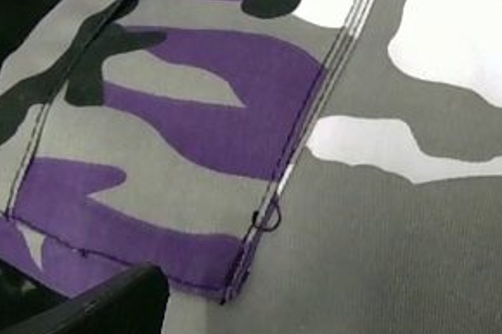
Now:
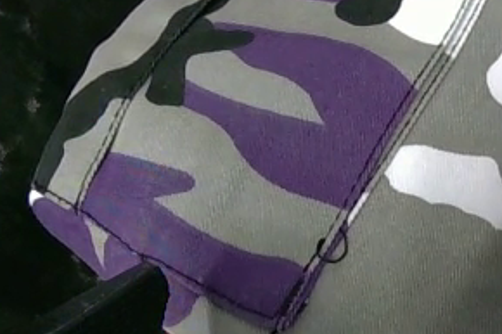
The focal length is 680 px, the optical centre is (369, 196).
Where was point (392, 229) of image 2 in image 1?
[319, 194]
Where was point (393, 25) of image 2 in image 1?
[297, 15]
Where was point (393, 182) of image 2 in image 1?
[315, 151]
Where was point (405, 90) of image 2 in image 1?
[316, 70]
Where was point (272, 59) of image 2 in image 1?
[187, 54]
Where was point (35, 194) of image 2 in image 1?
out of view
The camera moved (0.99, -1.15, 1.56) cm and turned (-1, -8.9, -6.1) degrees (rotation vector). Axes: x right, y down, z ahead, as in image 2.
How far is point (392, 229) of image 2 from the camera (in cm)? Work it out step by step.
In image 1: (319, 194)
Lens distortion: small
Corrected for the turn = (319, 194) rotated by (1, 8.9, 6.1) degrees = (426, 182)
Disparity in y = 182 - 229 = -47 px
Pixels from centre = 182 - 196 = -14 px
Depth = (focal length · move down - pixels from centre · move ahead) / disparity = (680 · (-1.15) - (-14) · 1.56) / (-47) = (-782 - (-21.84)) / (-47) = -760.16 / (-47) = 16.2 cm
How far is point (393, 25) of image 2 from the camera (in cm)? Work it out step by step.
In image 1: (297, 15)
Lens distortion: small
Corrected for the turn = (297, 15) rotated by (1, 8.9, 6.1) degrees = (423, 2)
Disparity in x = 423 - 393 = 30 px
Pixels from centre = 423 - 369 = 54 px
Depth = (focal length · move right - pixels from centre · move ahead) / disparity = (680 · 0.99 - 54 · 1.56) / 30 = (673.2 - 84.24) / 30 = 588.96 / 30 = 19.6 cm
